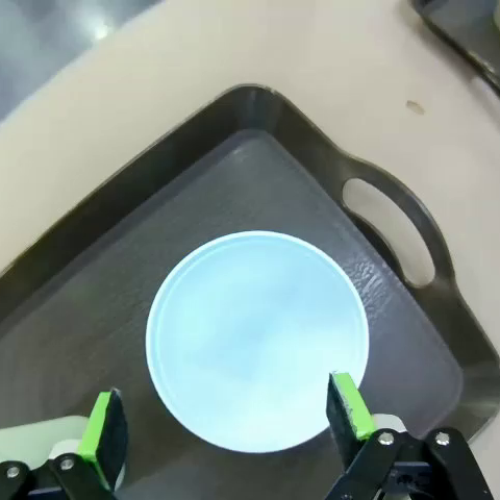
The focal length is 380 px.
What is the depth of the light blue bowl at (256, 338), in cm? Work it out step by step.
True size ≈ 11.4 cm
Edge pixels: (188, 428), (323, 252)
Apparent size = √((323 - 188)² + (428 - 252)²) = 222 px
Distance from the camera = focal length · true size / apparent size = 380 · 11.4 / 222 = 19.5 cm
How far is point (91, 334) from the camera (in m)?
0.258
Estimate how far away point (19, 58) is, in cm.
143.0
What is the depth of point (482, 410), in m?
0.181
